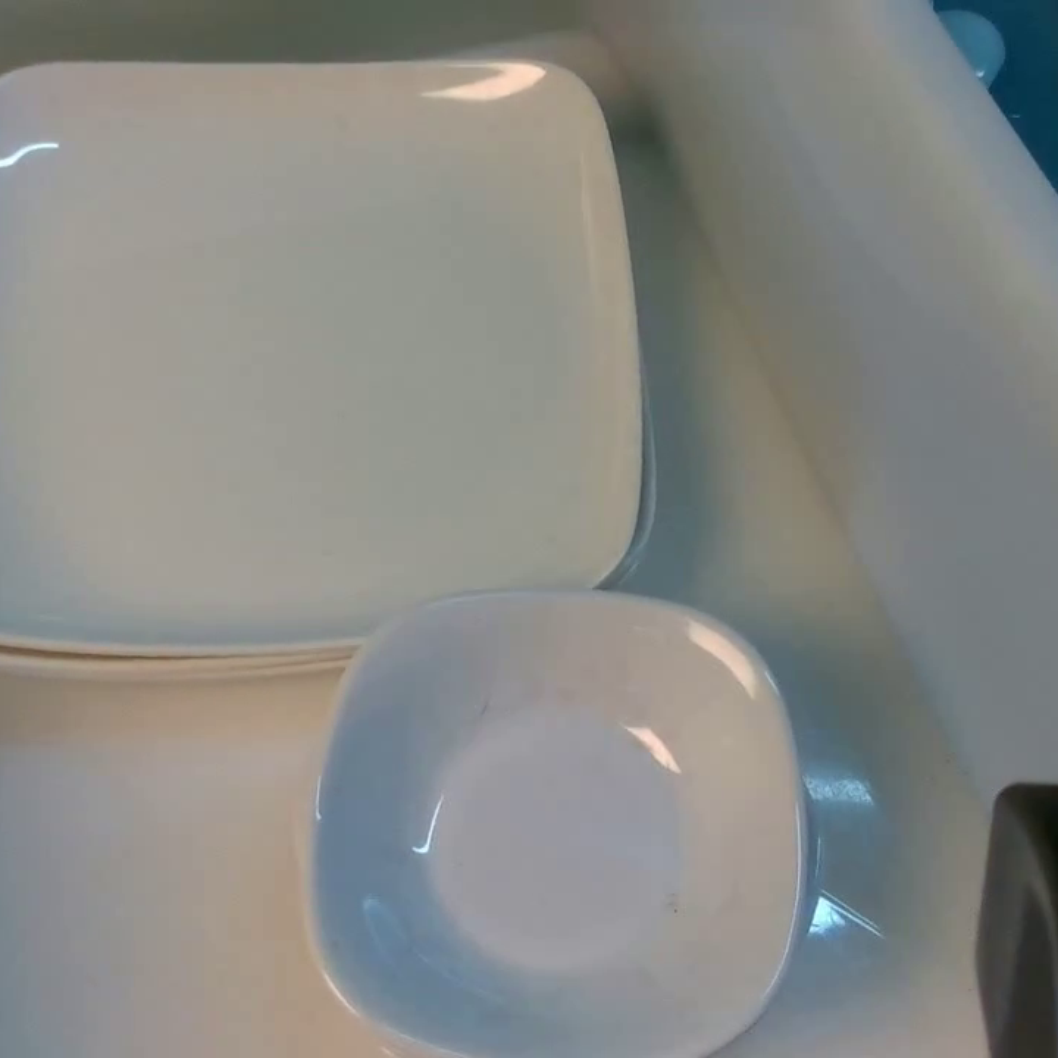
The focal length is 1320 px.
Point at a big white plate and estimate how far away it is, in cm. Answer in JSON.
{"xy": [263, 420], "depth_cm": 44.7}
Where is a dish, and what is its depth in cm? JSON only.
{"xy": [557, 857], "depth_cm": 36.5}
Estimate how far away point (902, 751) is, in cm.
41.0
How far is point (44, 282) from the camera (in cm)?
46.6
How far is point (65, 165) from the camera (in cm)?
48.8
